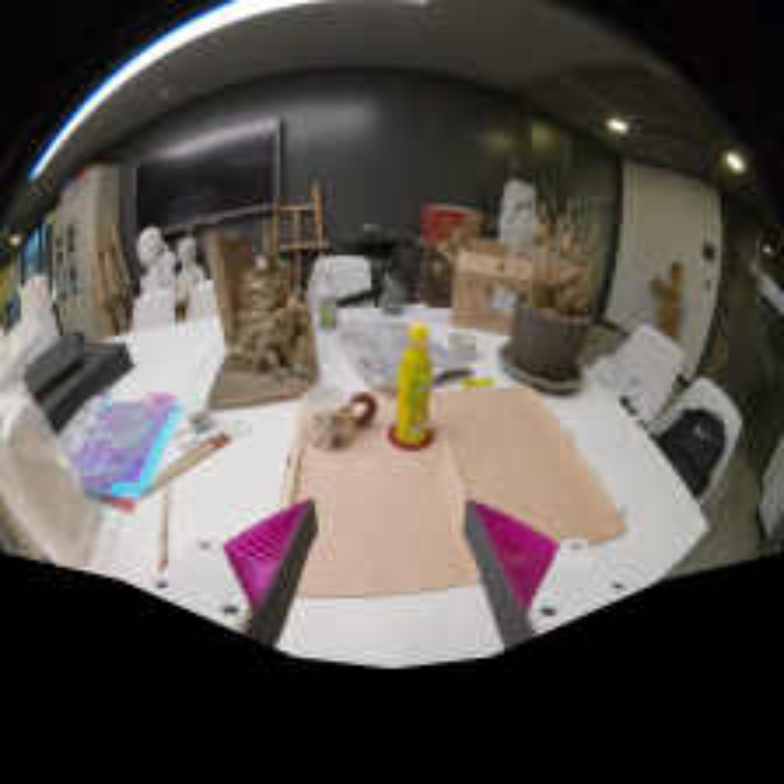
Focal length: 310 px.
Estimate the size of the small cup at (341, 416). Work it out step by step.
Actual span: about 10.6 cm
Edge pixels: (341, 390), (341, 446)
Apparent span = 446 - 390 = 56 px
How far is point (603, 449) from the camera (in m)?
0.559
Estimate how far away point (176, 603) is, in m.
0.054
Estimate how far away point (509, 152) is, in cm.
204.0
